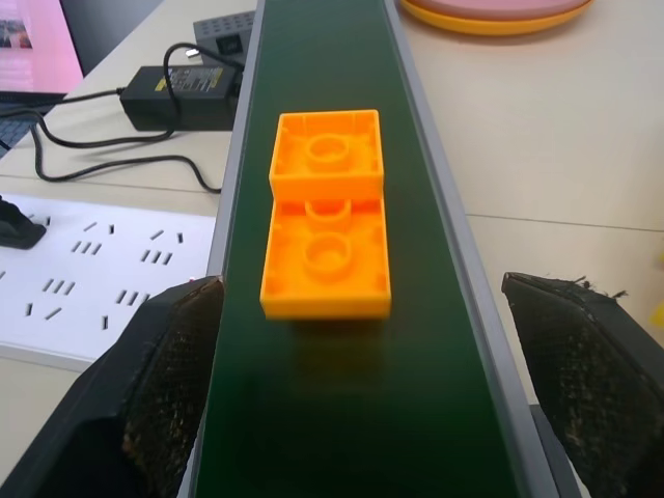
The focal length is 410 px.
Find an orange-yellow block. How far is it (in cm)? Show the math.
Location: (327, 222)
Opposite edges: (266, 260), (387, 257)
Size in pixels = √((387 − 266)² + (260 − 257)²) = 121 px
Physical size ≈ 3.4 cm
Distance from the camera = focal length × physical size ÷ size in pixels = 410 × 3.4 ÷ 121 = 11.5 cm
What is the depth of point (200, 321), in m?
0.08
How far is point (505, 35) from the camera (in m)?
0.38
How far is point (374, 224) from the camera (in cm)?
12.2
